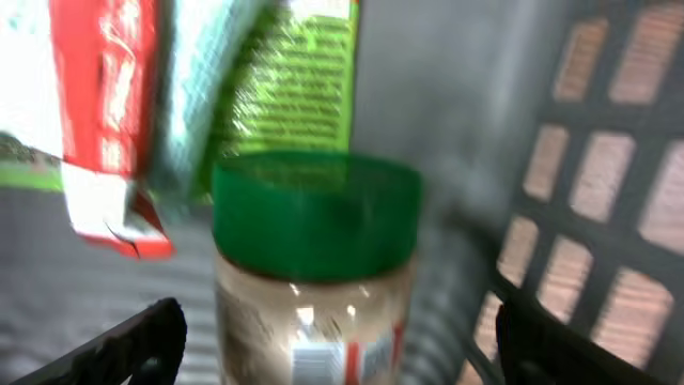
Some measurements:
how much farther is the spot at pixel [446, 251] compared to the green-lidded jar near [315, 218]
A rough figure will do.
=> 8 centimeters.
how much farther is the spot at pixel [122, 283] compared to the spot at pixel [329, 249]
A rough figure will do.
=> 7 centimeters.
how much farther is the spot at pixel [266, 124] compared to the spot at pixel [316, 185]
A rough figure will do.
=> 4 centimeters.
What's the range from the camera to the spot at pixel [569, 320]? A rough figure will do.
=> 11 centimeters.
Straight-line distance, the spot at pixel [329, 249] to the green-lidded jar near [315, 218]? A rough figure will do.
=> 1 centimeter.
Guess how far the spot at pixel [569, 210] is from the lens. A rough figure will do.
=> 12 centimeters.
